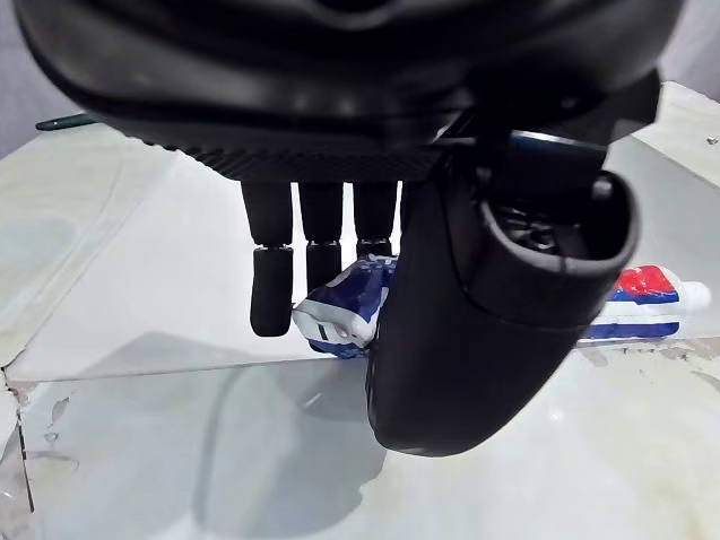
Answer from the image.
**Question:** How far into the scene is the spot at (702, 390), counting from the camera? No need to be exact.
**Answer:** 14 centimetres from the camera.

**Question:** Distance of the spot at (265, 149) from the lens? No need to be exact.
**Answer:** I'd estimate 7 centimetres.

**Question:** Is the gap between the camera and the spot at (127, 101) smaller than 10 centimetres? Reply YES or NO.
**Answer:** YES.

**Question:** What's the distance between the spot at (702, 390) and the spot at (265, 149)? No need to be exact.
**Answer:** They're about 19 centimetres apart.

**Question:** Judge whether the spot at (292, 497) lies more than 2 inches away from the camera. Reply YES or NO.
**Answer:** YES.

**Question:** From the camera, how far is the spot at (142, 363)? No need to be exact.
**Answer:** I'd estimate 18 centimetres.

